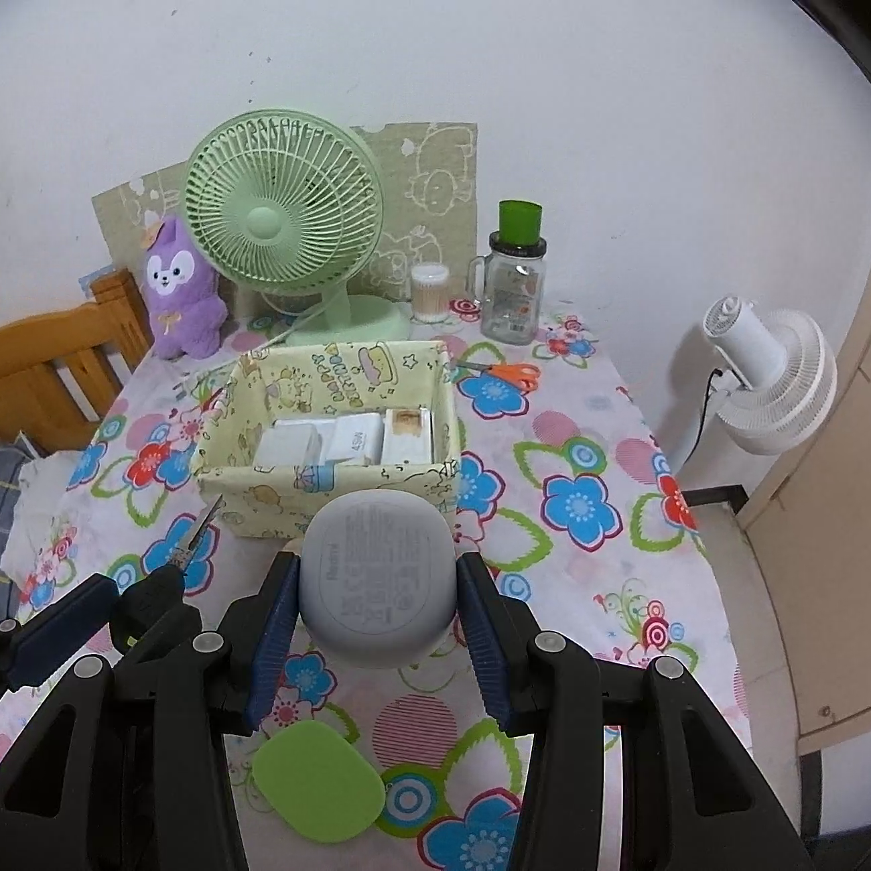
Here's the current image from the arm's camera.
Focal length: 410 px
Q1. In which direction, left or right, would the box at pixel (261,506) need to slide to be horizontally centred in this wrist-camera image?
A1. right

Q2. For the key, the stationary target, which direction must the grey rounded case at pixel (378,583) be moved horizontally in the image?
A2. left

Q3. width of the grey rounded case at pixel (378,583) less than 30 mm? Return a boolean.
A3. False

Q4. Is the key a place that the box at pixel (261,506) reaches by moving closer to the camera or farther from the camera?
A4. closer

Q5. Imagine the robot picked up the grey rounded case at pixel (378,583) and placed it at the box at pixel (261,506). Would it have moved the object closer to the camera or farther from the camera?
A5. farther

